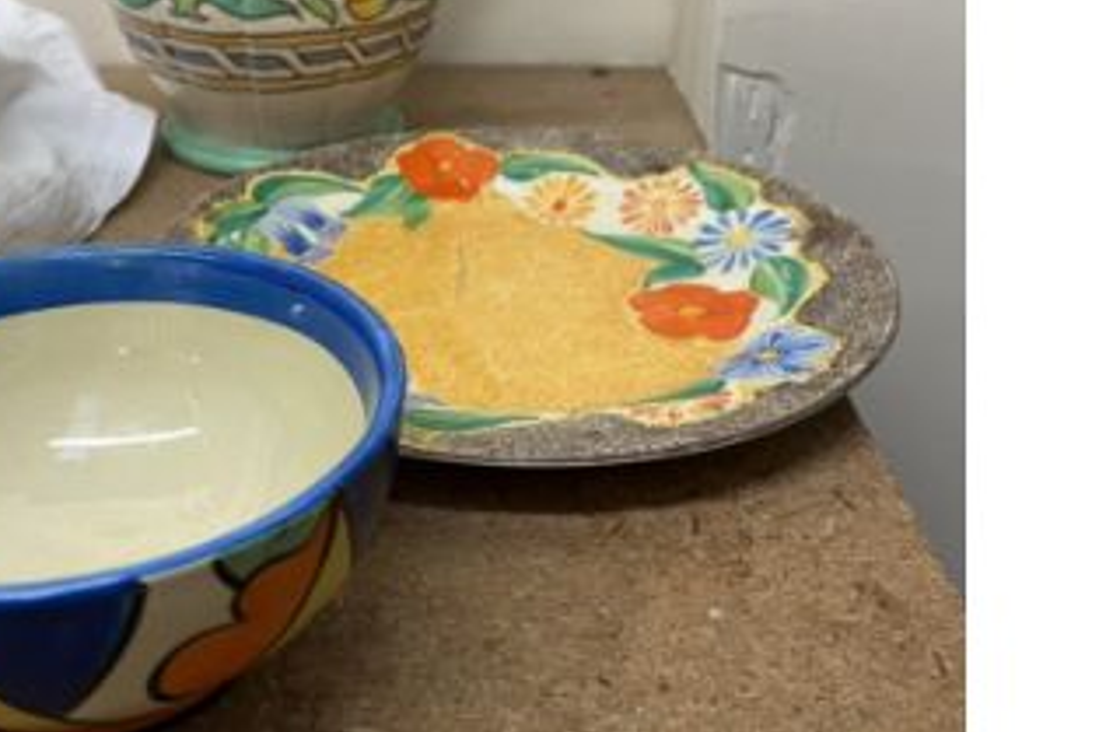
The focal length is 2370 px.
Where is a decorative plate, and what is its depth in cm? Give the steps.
Position in the image: (579, 285)
Endpoints: (187, 222), (887, 341)
Size in the image = √((887 − 187)² + (341 − 222)²) = 710 px
Actual size ≈ 24.8 cm
Distance from the camera = focal length × actual size ÷ size in the image = 2370 × 24.8 ÷ 710 = 82.8 cm
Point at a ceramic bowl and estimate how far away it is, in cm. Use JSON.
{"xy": [78, 618], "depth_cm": 56.4}
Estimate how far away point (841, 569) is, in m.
0.70
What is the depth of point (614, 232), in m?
0.87
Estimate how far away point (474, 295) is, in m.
0.84
